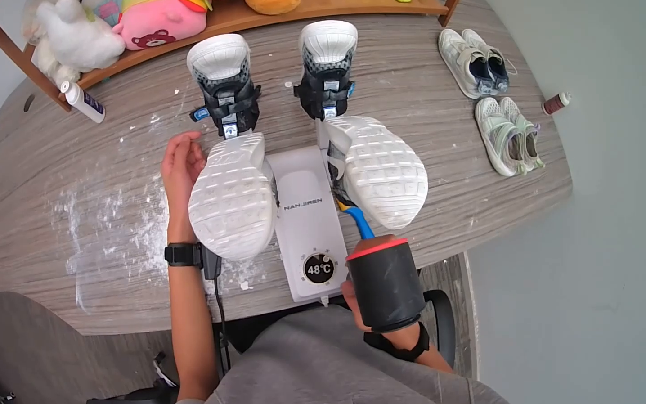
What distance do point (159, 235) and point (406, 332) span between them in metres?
0.434

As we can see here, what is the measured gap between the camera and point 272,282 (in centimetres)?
43.8

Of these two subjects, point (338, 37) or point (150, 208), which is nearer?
point (338, 37)

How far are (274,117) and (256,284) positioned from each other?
29.5 centimetres

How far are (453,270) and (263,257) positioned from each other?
1.232 m

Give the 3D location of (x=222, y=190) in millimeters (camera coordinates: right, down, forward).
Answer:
(-87, -10, 228)

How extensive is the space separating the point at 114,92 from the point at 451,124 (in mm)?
751

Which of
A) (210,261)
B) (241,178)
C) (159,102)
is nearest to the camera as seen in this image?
(241,178)

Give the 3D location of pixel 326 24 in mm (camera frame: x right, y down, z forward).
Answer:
(6, -190, 252)

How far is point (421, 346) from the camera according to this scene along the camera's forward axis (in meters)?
0.346

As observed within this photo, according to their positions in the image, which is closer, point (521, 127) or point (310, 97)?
point (310, 97)

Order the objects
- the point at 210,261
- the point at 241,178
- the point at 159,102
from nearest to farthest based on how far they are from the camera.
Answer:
the point at 241,178
the point at 210,261
the point at 159,102

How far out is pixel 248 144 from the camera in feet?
0.948

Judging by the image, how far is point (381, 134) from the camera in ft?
0.956

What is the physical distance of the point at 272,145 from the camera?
1.590 feet

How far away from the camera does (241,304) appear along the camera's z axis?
16.90 inches

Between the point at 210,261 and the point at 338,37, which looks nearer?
the point at 338,37

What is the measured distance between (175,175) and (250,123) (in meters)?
0.143

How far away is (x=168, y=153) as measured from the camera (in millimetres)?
387

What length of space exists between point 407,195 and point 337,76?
180mm

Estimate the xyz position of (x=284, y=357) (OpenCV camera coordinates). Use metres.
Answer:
(-0.057, 0.238, 0.372)

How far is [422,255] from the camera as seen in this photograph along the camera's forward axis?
1.555 ft

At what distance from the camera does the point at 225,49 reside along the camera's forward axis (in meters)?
0.235
